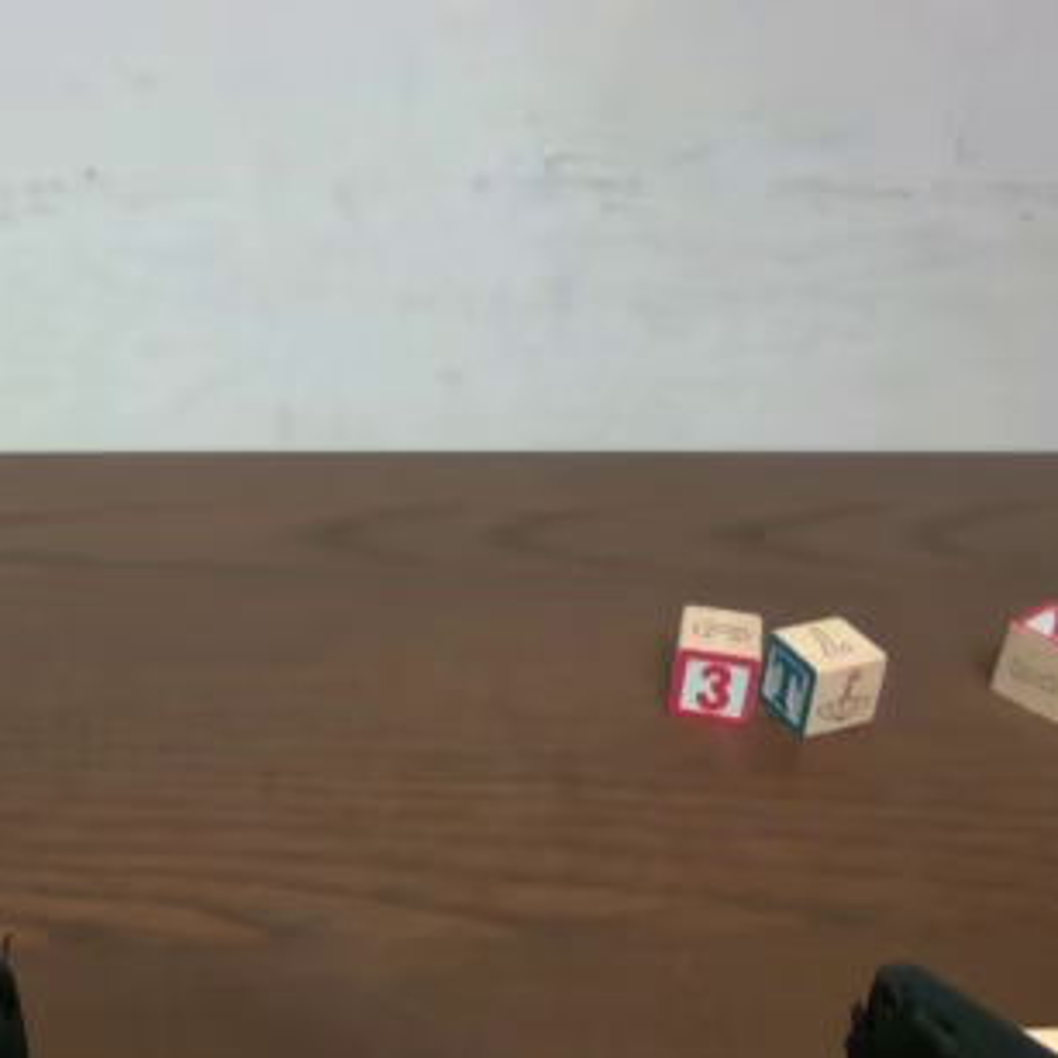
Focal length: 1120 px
Give me the width of the red-faced cube at (721, 635), please.
(A) 0.7 inches
(B) 2.2 inches
(C) 1.2 inches
(C) 1.2 inches

